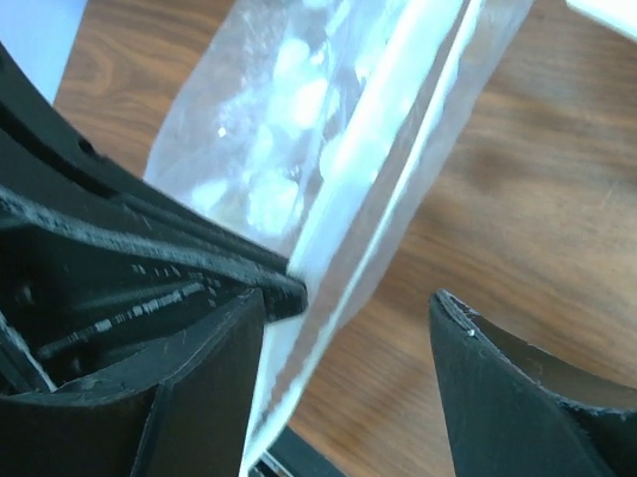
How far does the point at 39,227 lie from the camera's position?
0.118 meters

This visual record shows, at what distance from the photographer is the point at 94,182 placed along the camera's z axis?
13.3cm

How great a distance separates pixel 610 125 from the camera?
0.215 metres

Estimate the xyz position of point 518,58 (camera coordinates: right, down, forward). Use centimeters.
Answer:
(10.7, -9.7, 24.4)

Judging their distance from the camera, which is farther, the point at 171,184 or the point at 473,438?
the point at 171,184

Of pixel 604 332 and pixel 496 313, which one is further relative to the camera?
pixel 496 313

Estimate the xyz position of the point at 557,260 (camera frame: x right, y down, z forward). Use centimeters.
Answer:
(11.7, 1.1, 22.1)

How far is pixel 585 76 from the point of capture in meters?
0.224

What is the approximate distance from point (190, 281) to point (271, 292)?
0.084 ft

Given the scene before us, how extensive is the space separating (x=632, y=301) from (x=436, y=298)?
0.127 metres

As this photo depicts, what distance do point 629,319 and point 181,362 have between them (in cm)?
20.1

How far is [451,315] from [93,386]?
81 millimetres

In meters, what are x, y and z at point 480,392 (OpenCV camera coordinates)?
(0.032, 0.030, 0.089)

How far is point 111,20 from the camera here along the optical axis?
1.577 feet

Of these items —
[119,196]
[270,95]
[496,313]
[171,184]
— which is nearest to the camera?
[119,196]

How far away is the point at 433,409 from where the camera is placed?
24.8 centimetres

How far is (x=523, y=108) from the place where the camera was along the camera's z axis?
23.9cm

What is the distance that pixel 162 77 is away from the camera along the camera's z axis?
1.381ft

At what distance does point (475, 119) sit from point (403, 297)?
108 millimetres

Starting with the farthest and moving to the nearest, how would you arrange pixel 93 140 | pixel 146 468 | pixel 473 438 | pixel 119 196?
pixel 93 140
pixel 119 196
pixel 473 438
pixel 146 468

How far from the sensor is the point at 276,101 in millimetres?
329

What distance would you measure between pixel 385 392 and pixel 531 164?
0.488 feet

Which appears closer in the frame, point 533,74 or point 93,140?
point 533,74
